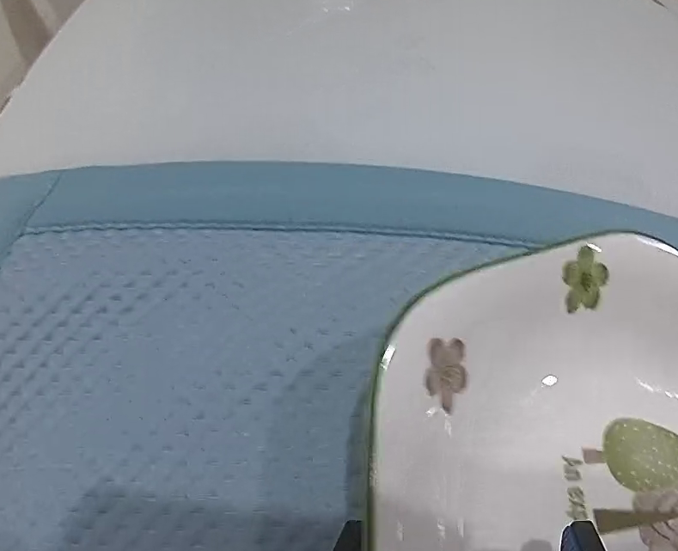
Depth estimate for pixel 80,231, please. (in centimetres)
About 17.0 cm

Quick check: how far is pixel 345,101 from pixel 96,37? (in centimetres)
About 17.8 cm

Say how far pixel 283,257 is from pixel 193,297. (in centimetres)
About 3.1 cm

